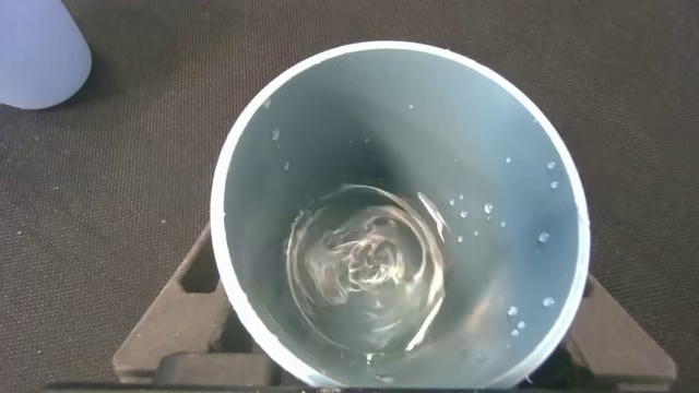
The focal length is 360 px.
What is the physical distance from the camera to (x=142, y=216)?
0.17 m

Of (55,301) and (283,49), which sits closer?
(55,301)

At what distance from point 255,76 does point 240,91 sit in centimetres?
1.2

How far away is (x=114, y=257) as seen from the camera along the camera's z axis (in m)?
0.17

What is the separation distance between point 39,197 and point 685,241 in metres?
0.32

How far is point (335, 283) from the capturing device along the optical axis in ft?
0.54

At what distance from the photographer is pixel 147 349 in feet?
0.33

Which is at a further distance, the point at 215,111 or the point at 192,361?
the point at 215,111

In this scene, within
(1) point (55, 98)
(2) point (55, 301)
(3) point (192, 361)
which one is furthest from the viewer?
(1) point (55, 98)

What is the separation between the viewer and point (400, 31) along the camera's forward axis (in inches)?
8.06

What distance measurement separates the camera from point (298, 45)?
202mm

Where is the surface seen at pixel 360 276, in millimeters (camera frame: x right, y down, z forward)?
(6, 35, 164)

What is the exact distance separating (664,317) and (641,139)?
89 millimetres

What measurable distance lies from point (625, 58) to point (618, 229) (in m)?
0.10

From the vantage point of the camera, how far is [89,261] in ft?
0.55

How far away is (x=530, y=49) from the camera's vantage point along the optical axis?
20.0 cm

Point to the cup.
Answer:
(273,164)

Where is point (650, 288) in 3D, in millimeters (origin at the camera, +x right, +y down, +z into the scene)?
(140, 41, 161)
